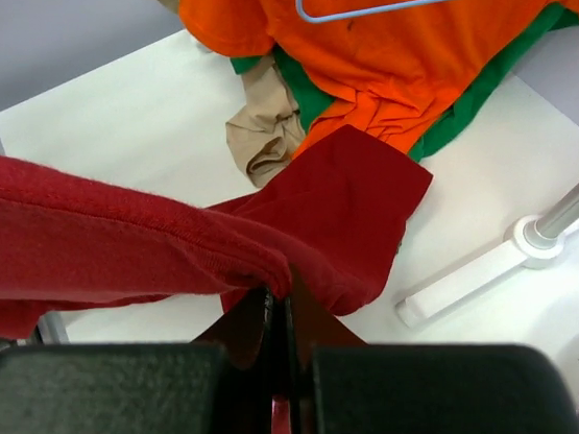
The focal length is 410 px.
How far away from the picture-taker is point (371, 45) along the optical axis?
0.49 m

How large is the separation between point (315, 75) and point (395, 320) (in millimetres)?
321

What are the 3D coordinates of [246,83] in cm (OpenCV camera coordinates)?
(-6.0, -18.7, 57.4)

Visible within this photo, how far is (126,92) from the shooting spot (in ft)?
2.05

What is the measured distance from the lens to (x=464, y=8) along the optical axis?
0.45 metres

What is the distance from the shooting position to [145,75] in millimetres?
638

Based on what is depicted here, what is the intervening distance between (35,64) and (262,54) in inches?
15.18

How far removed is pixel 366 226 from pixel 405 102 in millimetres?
188

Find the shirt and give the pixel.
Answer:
(103, 230)

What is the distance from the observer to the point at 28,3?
1.858ft

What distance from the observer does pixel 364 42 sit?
489 mm

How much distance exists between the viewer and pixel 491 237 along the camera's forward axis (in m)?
0.49

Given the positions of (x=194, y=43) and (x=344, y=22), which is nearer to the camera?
(x=344, y=22)

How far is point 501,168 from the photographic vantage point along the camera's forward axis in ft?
1.75

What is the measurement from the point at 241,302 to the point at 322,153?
0.41 meters

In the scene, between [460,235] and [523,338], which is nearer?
[523,338]

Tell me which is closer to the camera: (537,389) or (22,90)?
(537,389)

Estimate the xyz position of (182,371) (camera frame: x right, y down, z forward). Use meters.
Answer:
(-0.010, 0.015, 0.038)
